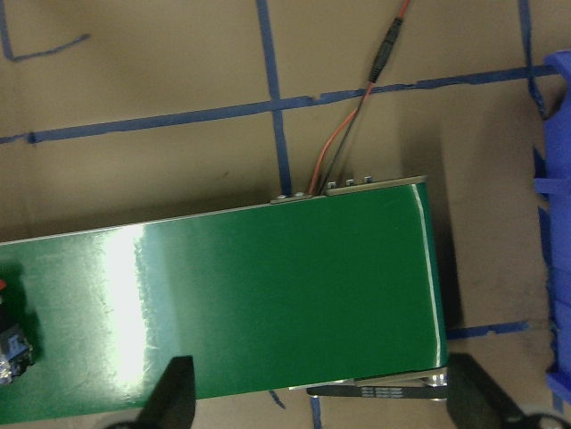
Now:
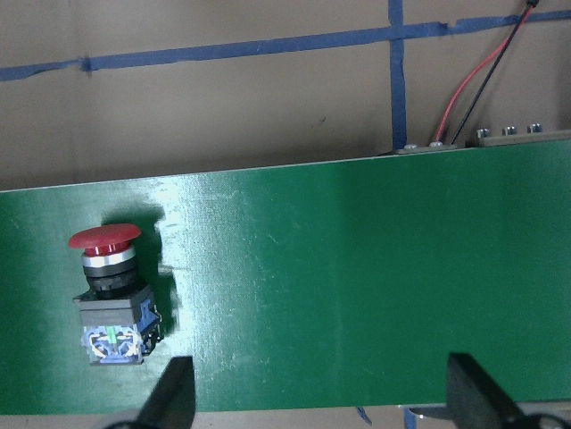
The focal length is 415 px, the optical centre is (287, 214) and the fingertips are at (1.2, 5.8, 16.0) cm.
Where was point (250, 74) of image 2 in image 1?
[165, 140]
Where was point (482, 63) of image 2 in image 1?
[341, 125]
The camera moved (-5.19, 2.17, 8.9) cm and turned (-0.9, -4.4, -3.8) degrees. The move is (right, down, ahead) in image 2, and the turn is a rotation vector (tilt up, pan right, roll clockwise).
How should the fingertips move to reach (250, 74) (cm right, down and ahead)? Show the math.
In image 1: (165, 140)
Lens distortion: small
With the camera's turn undone = (165, 140) rotated by (0.9, 4.4, 3.8) degrees = (204, 128)
Disparity in y = 128 - 74 = 54 px
Pixels from centre = 128 - 214 = -86 px
Depth = (focal length × move down - pixels from centre × move ahead) / disparity = (415 × 2.17 - (-86) × 8.9) / 54 = (900.55 - (-765.4)) / 54 = 1665.95 / 54 = 30.9 cm
Right of the camera = (x - centre x) × depth / focal length = (250 - 287) × 30.9 / 415 = -2.8 cm
Down from the camera = (y - centre y) × depth / focal length = (74 - 214) × 30.9 / 415 = -10.4 cm
Offset = (right, down, depth) - fingertips = (-2.8, -10.4, 30.9) - (1.2, 5.8, 16.0) = (-4.0, -16.2, 14.9) cm
Would closing now pinch that exact spot? no
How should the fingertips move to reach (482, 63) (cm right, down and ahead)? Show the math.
In image 1: (341, 125)
Lens distortion: small
With the camera's turn undone = (341, 125) rotated by (0.9, 4.4, 3.8) degrees = (380, 122)
Disparity in x = 380 - 482 = -102 px
Pixels from centre = 380 - 287 = 93 px
Depth = (focal length × move right - pixels from centre × move ahead) / disparity = (415 × (-5.19) - 93 × 8.9) / (-102) = (-2153.85 - 827.7) / (-102) = -2981.55 / (-102) = 29.2 cm
Right of the camera = (x - centre x) × depth / focal length = (482 - 287) × 29.2 / 415 = 13.7 cm
Down from the camera = (y - centre y) × depth / focal length = (63 - 214) × 29.2 / 415 = -10.6 cm
Offset = (right, down, depth) - fingertips = (13.7, -10.6, 29.2) - (1.2, 5.8, 16.0) = (12.5, -16.4, 13.2) cm
Would closing now pinch that exact spot? no
